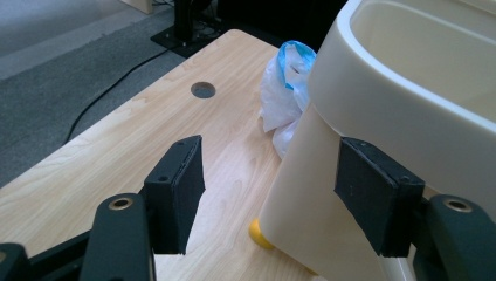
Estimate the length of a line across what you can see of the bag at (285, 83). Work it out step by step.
Real size ≈ 16.9 cm
Endpoints: (273, 146), (294, 41)
Size in pixels = √((294 − 273)² + (146 − 41)²) = 107 px
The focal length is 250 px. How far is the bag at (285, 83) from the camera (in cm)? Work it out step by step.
Distance from the camera = focal length × real size ÷ size in pixels = 250 × 16.9 ÷ 107 = 39.5 cm
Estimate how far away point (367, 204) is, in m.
0.080
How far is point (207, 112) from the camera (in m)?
0.470
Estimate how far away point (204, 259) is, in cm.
31.9
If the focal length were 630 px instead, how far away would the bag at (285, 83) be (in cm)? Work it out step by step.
Distance from the camera = focal length × real size ÷ size in pixels = 630 × 16.9 ÷ 107 = 99.5 cm
